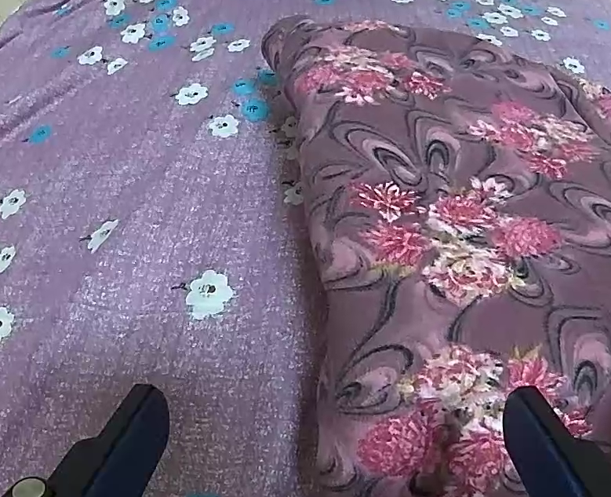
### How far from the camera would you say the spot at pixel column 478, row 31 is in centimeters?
37.2

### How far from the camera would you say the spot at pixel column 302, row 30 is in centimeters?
26.8

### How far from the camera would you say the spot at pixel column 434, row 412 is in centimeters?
14.1

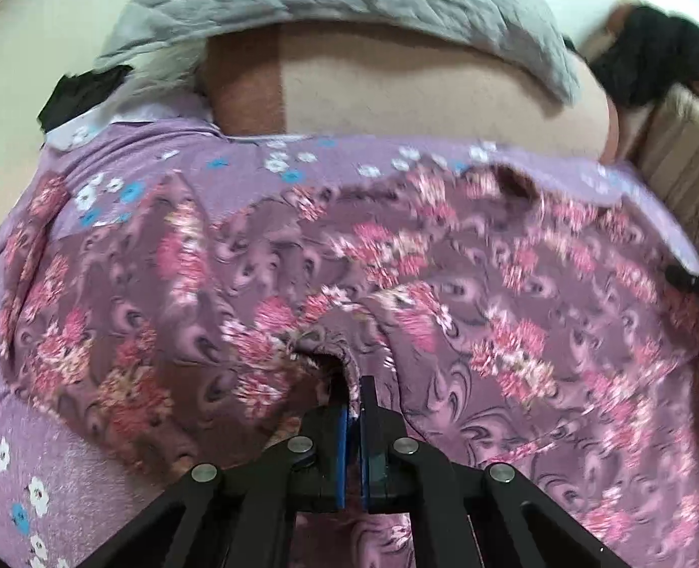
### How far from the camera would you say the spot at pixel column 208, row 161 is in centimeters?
30.6

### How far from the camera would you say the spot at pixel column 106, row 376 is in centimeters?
13.7

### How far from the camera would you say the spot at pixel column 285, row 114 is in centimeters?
34.9

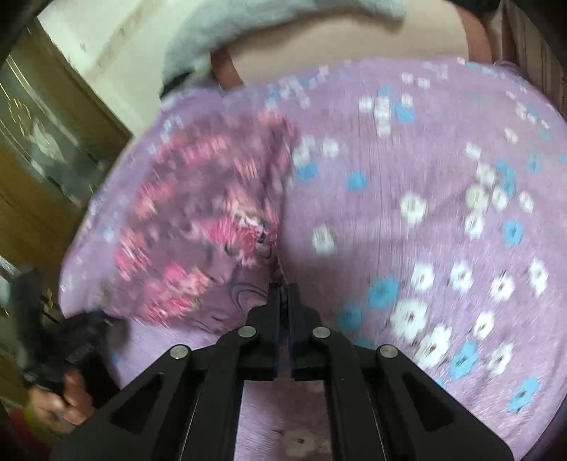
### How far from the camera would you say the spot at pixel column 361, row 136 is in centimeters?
22.3

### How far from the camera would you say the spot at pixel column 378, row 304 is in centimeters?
13.0

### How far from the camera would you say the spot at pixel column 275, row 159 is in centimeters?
20.2

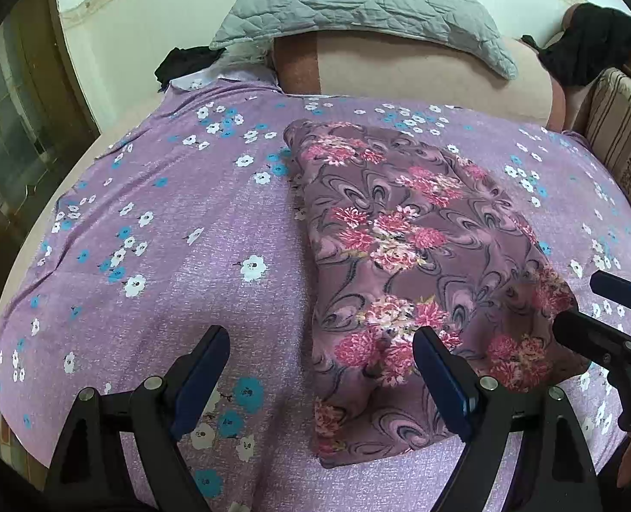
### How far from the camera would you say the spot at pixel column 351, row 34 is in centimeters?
39.8

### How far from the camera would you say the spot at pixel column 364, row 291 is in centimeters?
15.5

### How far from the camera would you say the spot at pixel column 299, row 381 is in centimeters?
17.0

